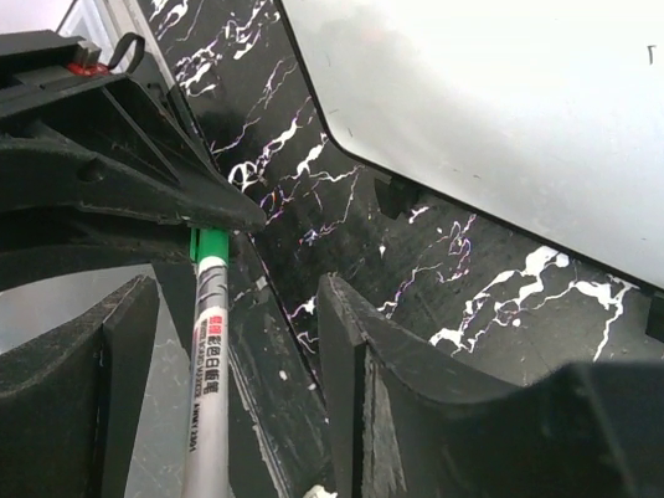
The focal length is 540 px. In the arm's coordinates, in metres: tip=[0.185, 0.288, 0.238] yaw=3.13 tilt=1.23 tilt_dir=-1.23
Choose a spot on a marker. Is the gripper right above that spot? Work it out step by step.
Marker: pixel (205, 491)
Going straight down, the gripper lands at: (511, 311)
Error right in the image: about 0.011 m, after correcting for the viewing angle (in raw pixels, the point is left of the landing spot)
Error up in the image: about -0.047 m
Image right, in the arm's axes = (cos(yaw), sin(yaw)) = (cos(3.13), sin(3.13)) = (-1.000, 0.012)
Image up, in the arm's axes = (-sin(yaw), cos(yaw)) = (-0.012, -1.000)
Move = error right * image right + error up * image up = 0.011 * (-1.000, 0.012) + (-0.047) * (-0.012, -1.000) = (-0.010, 0.047) m
New position = tip + move = (0.185, 0.288) + (-0.010, 0.047) = (0.175, 0.335) m
Length of the move = sqrt((-0.010)^2 + 0.047^2) = 0.048 m
Lined up (within 0.02 m)? 0.048 >= 0.02, so no
